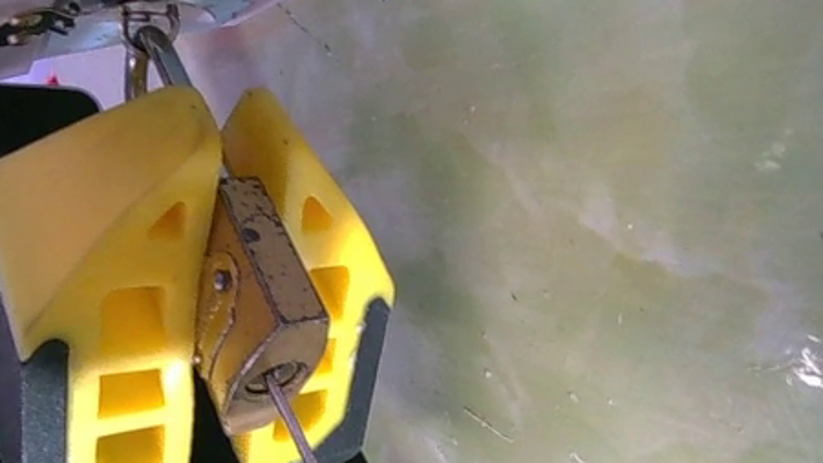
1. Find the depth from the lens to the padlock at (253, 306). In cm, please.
9.2
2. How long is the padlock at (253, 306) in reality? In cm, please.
3.7
